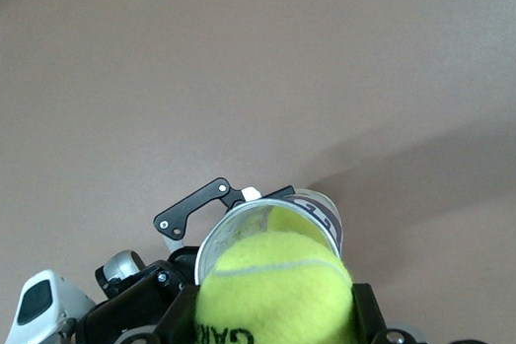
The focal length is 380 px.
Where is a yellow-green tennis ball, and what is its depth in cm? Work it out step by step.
Pixel: (274, 319)
Edge pixels: (195, 313), (352, 313)
Span in pixels = 352 - 195 = 157 px
Physical span ≈ 5.4 cm
Distance = focal length * physical span / span in pixels = 380 * 5.4 / 157 = 13.1 cm
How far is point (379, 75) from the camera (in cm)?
38.1
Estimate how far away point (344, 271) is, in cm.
14.7
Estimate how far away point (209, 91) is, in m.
0.420
